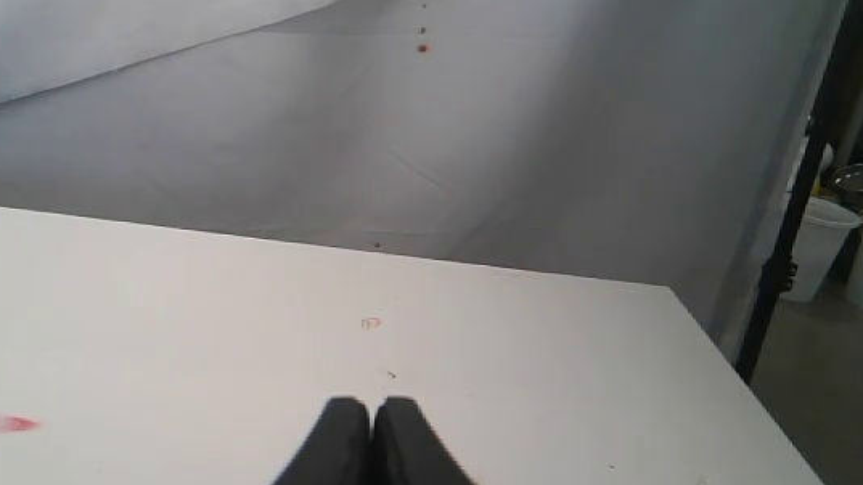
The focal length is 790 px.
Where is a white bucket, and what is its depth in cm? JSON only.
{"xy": [828, 225], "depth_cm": 242.0}
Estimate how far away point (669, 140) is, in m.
0.97
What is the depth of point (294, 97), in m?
0.95
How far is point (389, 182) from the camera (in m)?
0.99
